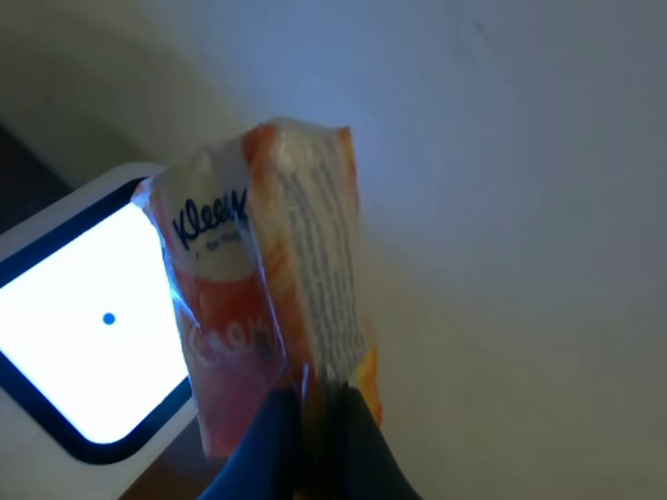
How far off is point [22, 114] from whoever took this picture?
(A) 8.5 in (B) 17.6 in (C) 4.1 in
A
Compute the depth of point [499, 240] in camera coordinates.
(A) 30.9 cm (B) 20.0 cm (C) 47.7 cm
B
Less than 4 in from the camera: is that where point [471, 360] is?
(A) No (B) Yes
A
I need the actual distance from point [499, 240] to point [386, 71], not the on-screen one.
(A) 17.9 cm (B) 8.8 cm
B
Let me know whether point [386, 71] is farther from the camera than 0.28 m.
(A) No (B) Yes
A
